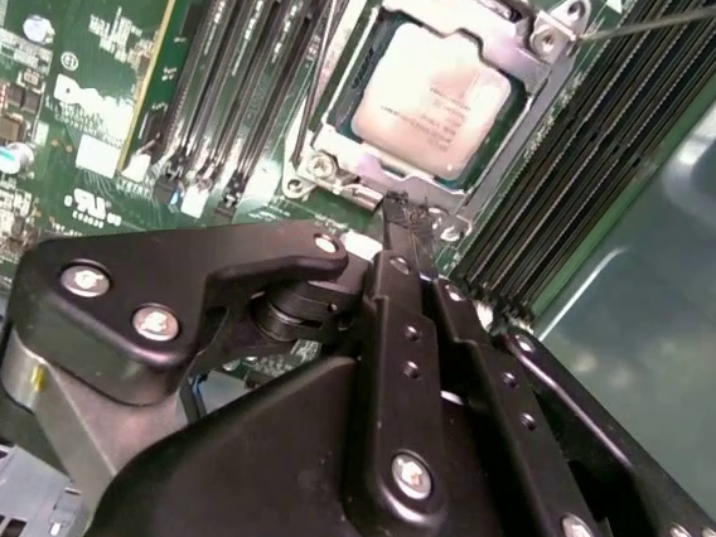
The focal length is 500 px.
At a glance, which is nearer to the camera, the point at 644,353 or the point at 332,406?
the point at 332,406

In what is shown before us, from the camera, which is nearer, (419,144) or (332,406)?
(332,406)

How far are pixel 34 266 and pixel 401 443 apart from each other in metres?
0.06

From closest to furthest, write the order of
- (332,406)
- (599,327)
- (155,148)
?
(332,406), (155,148), (599,327)

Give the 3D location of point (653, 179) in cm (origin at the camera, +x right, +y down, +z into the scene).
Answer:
(11.1, -3.4, 18.7)

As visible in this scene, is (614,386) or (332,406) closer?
(332,406)

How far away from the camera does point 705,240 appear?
0.16 m

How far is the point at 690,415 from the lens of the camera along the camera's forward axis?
5.57 inches

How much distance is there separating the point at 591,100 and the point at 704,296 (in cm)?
7.4

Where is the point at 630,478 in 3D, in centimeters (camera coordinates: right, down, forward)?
(4.9, 3.8, 8.9)

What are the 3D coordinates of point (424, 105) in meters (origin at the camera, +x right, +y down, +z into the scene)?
(0.022, -0.053, 0.163)

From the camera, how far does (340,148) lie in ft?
0.56

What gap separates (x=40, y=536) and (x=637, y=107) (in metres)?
0.28

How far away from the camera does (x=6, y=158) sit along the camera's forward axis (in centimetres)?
16.5

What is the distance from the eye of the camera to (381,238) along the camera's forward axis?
0.487 feet

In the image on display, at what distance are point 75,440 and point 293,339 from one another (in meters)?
0.05

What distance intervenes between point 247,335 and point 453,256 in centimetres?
11.4

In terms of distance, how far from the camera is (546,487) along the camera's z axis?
7.1 cm

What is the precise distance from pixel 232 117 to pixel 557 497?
0.478 feet

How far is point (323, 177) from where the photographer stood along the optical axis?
0.18m

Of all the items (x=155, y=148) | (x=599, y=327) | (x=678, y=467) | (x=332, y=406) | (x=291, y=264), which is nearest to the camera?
(x=332, y=406)

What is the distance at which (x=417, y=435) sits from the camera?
0.228ft

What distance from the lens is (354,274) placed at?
12.2cm
